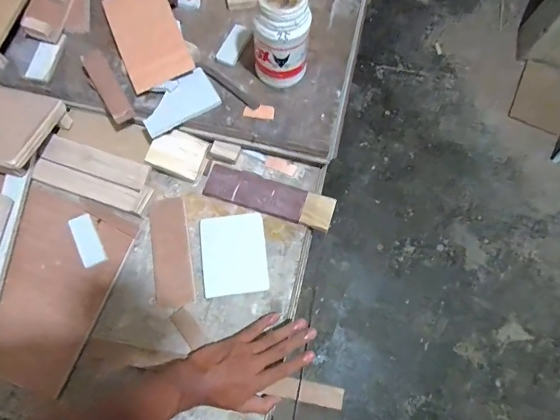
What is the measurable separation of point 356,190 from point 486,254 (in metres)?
0.548

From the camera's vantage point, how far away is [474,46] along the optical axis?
1678 millimetres

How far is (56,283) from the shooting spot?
1.604ft

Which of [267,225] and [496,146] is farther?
[496,146]

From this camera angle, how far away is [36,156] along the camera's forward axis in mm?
529

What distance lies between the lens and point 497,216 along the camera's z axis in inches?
55.53

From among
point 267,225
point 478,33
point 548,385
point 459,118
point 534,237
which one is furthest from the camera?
point 478,33

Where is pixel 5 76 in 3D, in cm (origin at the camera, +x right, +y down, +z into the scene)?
(-43.9, -21.3, 56.3)

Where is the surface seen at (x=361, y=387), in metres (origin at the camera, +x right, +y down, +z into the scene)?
(0.280, 0.614, 1.209)

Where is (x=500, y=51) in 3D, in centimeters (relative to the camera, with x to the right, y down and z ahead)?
(102.6, -73.6, 167.0)

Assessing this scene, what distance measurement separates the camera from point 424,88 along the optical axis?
5.234 ft

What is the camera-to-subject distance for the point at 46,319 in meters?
0.470

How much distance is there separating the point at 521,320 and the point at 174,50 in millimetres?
1430

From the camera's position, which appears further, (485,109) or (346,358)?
(485,109)

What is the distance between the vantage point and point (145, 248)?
1.726 feet

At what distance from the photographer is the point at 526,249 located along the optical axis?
1368mm

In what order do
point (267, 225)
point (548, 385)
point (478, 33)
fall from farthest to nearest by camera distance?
point (478, 33) → point (548, 385) → point (267, 225)

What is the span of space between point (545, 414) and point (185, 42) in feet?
5.012

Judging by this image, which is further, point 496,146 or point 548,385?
point 496,146

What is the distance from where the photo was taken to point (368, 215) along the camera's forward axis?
1.412 m

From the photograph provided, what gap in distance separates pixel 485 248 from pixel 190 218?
1.250 meters

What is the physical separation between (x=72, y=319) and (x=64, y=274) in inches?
2.56

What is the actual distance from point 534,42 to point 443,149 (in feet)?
2.141
